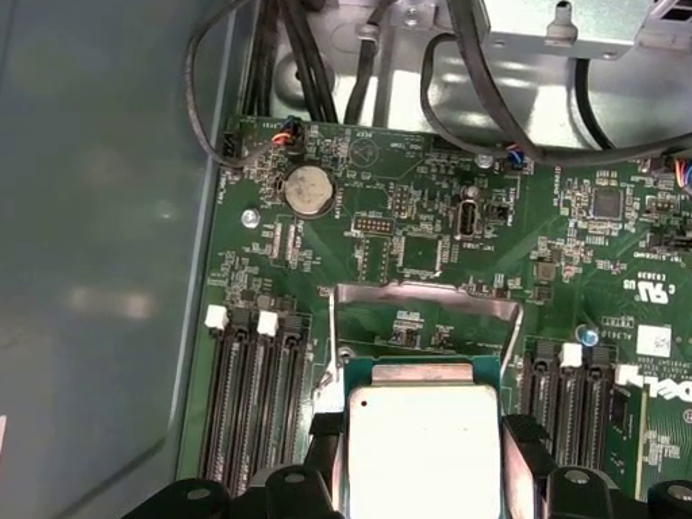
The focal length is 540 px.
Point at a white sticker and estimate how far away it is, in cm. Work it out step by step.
Pixel: (654, 339)
Edge pixels: (637, 341), (671, 341)
Apparent span = 671 − 637 = 34 px
Actual span ≈ 1.4 cm
Distance = focal length × actual span ÷ apparent span = 540 × 1.4 ÷ 34 = 22.2 cm
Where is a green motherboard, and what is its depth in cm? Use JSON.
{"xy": [675, 289], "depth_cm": 21.4}
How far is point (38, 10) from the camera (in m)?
0.116
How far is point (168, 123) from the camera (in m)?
0.184
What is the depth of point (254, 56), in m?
0.248
